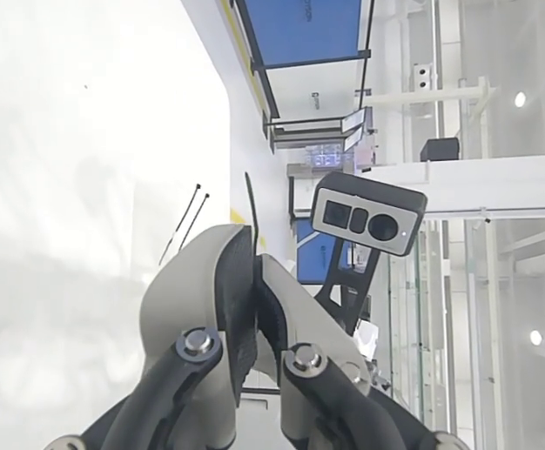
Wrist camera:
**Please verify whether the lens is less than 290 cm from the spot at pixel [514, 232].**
Nope.

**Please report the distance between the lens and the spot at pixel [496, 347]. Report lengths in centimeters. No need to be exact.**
I'd estimate 457 cm.

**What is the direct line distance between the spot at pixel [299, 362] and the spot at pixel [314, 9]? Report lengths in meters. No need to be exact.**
My estimate is 3.08 m.

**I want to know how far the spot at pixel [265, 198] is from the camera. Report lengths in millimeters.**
About 3697 mm from the camera.

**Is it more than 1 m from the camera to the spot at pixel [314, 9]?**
Yep.

